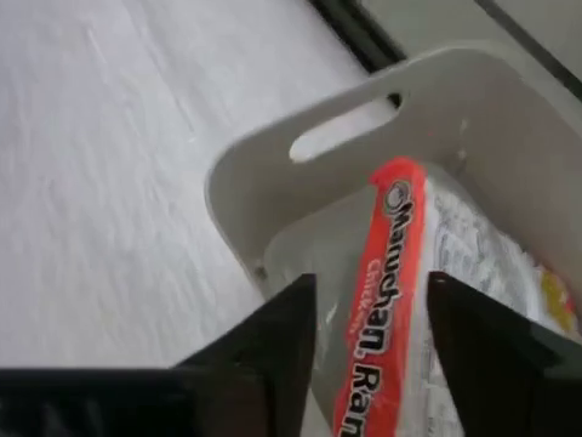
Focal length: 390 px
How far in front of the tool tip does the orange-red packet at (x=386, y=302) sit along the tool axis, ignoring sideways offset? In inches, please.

I'd say 0.3 in.

